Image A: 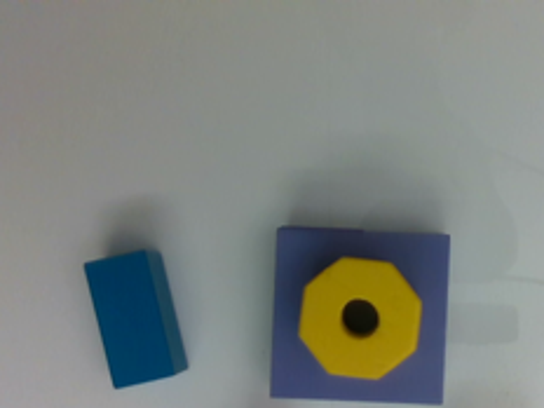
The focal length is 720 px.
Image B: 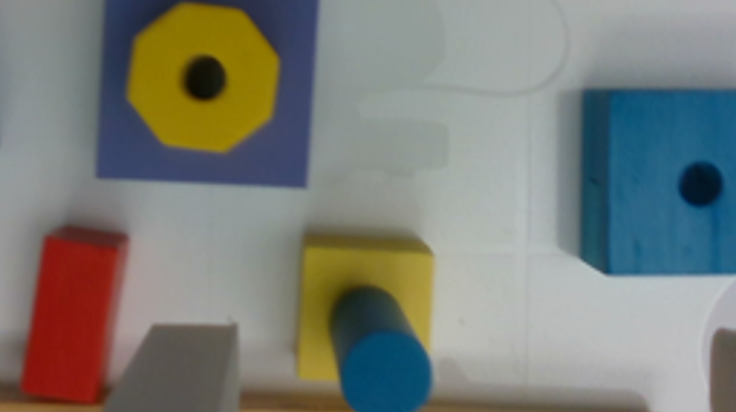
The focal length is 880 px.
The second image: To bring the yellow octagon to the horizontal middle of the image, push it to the right.
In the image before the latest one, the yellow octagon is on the right.
